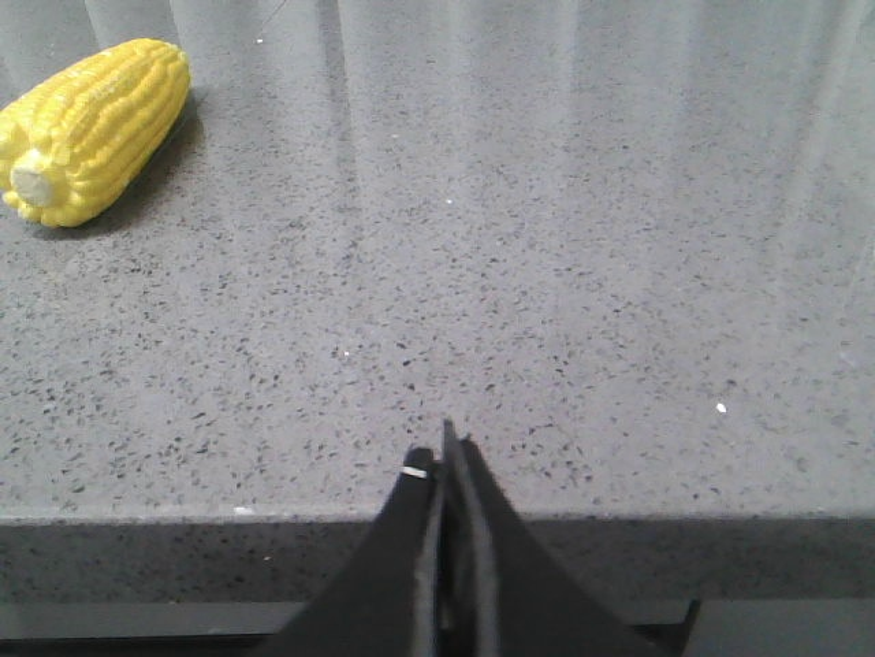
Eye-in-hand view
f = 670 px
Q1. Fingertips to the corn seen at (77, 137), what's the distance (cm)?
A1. 22.7

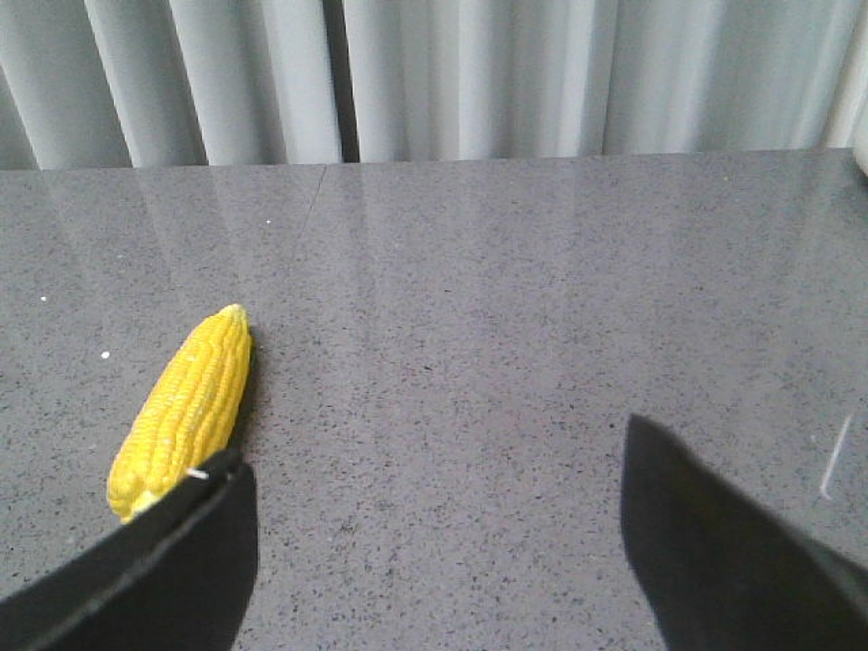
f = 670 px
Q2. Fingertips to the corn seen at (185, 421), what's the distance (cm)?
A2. 27.6

